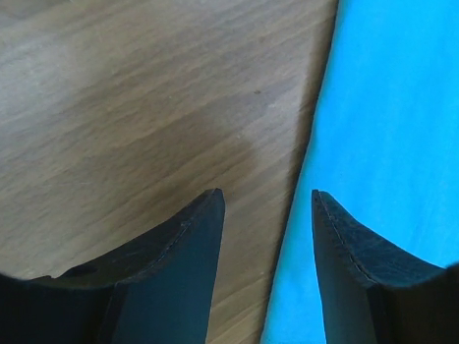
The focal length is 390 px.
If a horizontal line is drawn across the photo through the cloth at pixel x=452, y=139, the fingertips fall below it.
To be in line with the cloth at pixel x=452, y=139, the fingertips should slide 103 millimeters right.
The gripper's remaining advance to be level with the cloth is 62 millimeters.
